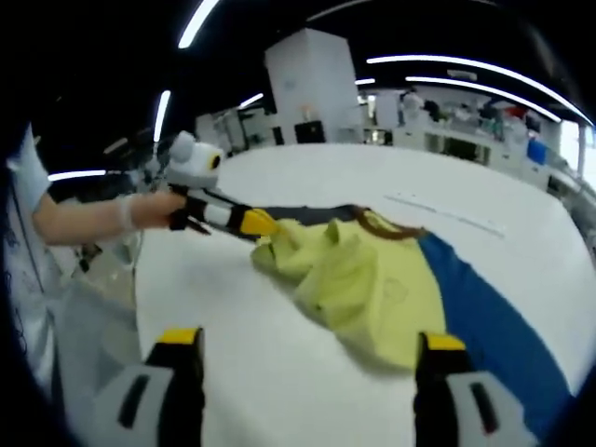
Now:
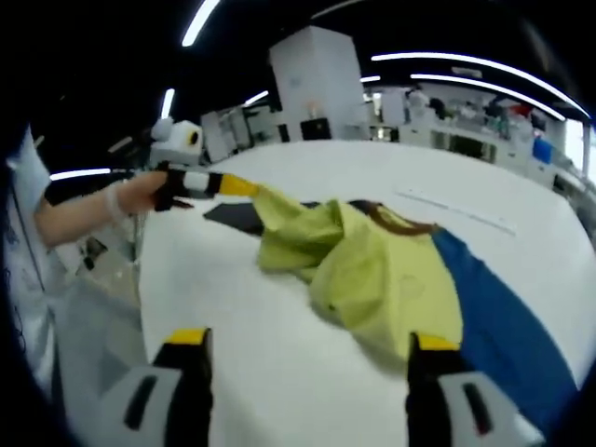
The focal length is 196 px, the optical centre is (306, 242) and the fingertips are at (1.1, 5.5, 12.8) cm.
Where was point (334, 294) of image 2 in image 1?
[322, 297]
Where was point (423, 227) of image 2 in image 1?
[409, 231]
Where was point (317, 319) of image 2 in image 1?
[304, 321]
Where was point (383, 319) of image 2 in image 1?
[365, 322]
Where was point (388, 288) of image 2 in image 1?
[374, 293]
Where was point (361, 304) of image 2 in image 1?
[347, 308]
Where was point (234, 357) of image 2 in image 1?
[225, 356]
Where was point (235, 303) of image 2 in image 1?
[227, 305]
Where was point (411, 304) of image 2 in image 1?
[395, 308]
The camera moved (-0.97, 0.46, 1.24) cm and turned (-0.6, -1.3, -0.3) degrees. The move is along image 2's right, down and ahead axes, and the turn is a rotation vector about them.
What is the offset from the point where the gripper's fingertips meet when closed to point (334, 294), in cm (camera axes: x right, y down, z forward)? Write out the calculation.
Same point in image 1: (322, 297)
Lens distortion: small
Corrected for the turn = (322, 297) rotated by (0.6, 1.3, 0.3) degrees = (326, 295)
Shift in x = 326 − 334 = -8 px, too small to triangulate
Depth ≈ 20.6 cm
Right of the camera ≈ 3.1 cm
Down from the camera ≈ 5.7 cm
Offset = (right, down, depth) − fingertips = (3.1, 5.7, 20.6) − (1.1, 5.5, 12.8) = (2.0, 0.2, 7.8) cm
If I closed now, would that point be between the fingertips? no
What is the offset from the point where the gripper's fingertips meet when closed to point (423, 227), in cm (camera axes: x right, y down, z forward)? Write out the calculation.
Same point in image 1: (409, 231)
Lens distortion: too large to triangulate
Depth ≈ 28.1 cm
Right of the camera ≈ 19.1 cm
Down from the camera ≈ -2.4 cm
Offset = (right, down, depth) − fingertips = (19.1, -2.4, 28.1) − (1.1, 5.5, 12.8) = (18.0, -7.9, 15.3) cm
If I closed now, would that point be between the fingertips? no
